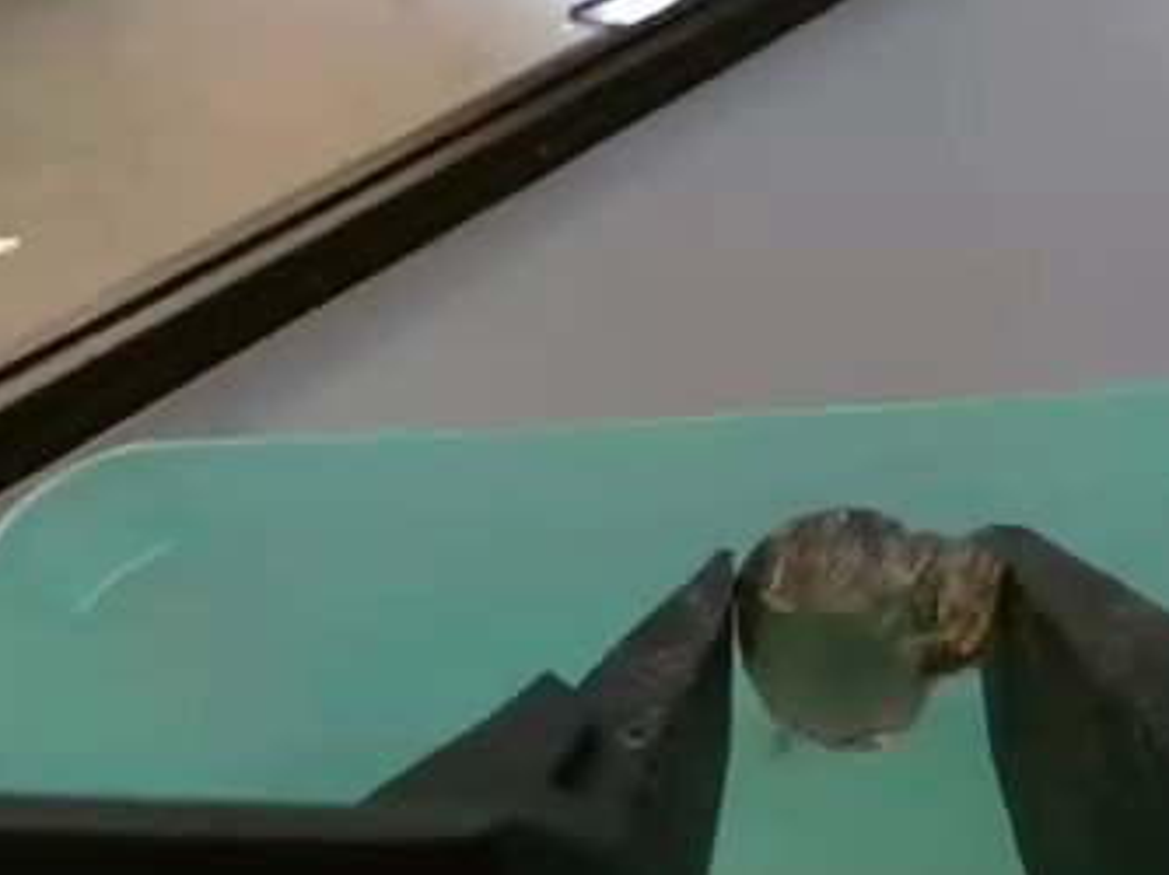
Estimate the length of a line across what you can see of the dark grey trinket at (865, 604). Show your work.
Physical size ≈ 2.1 cm
Endpoints: (828, 748), (888, 517)
Size in pixels = √((888 − 828)² + (748 − 517)²) = 239 px
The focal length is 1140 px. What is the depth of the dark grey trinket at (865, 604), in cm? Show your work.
Depth = focal length × physical size / size in pixels = 1140 × 2.1 / 239 = 10.0 cm
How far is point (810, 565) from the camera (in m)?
0.097
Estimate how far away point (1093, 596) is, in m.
0.088
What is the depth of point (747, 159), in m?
0.335
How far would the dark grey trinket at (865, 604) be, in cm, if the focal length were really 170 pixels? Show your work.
Depth = focal length × physical size / size in pixels = 170 × 2.1 / 239 = 1.5 cm
